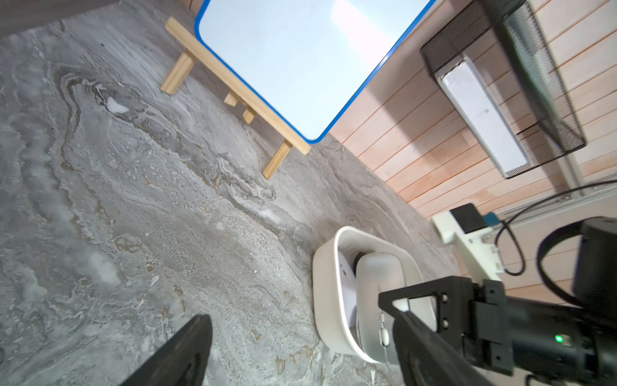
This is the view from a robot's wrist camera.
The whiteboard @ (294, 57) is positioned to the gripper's left.
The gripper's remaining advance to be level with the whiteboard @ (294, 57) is 262 millimeters.
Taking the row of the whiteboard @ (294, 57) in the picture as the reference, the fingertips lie below it.
